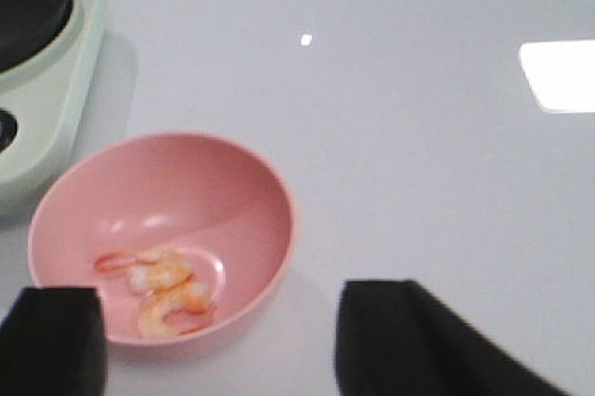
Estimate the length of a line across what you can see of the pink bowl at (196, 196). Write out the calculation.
Real size ≈ 12.9 cm
Edges: (28, 239), (293, 239)
Size in pixels = 293 - 28 = 265 px
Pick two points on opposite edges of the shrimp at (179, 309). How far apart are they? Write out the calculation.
Real size ≈ 3.8 cm
Edges: (139, 325), (209, 298)
Size in pixels = √((209 - 139)² + (325 - 298)²) = 75 px
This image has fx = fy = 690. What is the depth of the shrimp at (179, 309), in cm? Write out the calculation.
Depth = focal length · real size / size in pixels = 690 · 3.8 / 75 = 35.0 cm
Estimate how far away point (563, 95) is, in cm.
46.0
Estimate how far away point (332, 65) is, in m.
0.507
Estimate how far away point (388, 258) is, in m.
0.382
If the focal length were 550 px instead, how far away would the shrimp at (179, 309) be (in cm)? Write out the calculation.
Depth = focal length · real size / size in pixels = 550 · 3.8 / 75 = 27.9 cm
